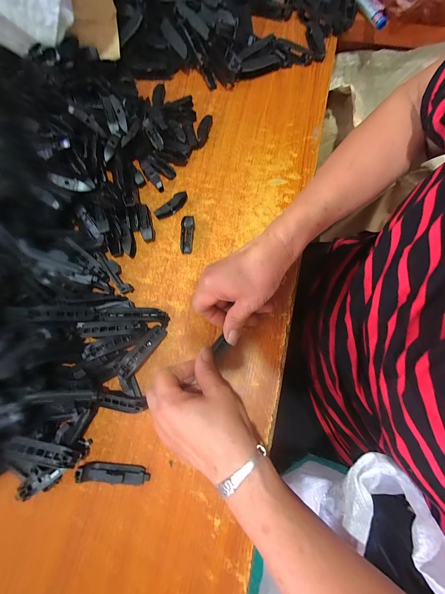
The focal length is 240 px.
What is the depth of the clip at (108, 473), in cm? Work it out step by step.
Opposite edges: (75, 472), (150, 475)
True size ≈ 8.2 cm
Apparent size = sqrt((150 - 75)^2 + (475 - 472)^2) = 75 px
Distance from the camera = focal length * true size / apparent size = 240 * 8.2 / 75 = 26.2 cm
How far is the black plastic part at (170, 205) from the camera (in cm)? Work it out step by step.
Opposite edges: (157, 218), (187, 193)
True size ≈ 5.5 cm
Apparent size = sqrt((187 - 157)^2 + (218 - 193)^2) = 39 px
Distance from the camera = focal length * true size / apparent size = 240 * 5.5 / 39 = 33.8 cm
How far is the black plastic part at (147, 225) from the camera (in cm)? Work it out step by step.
Opposite edges: (141, 204), (149, 242)
True size ≈ 5.5 cm
Apparent size = sqrt((149 - 141)^2 + (242 - 204)^2) = 39 px
Distance from the camera = focal length * true size / apparent size = 240 * 5.5 / 39 = 33.8 cm
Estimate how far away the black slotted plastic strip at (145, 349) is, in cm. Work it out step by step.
Opposite edges: (162, 326), (120, 377)
True size ≈ 7.9 cm
Apparent size = sqrt((162 - 120)^2 + (377 - 326)^2) = 66 px
Distance from the camera = focal length * true size / apparent size = 240 * 7.9 / 66 = 28.7 cm
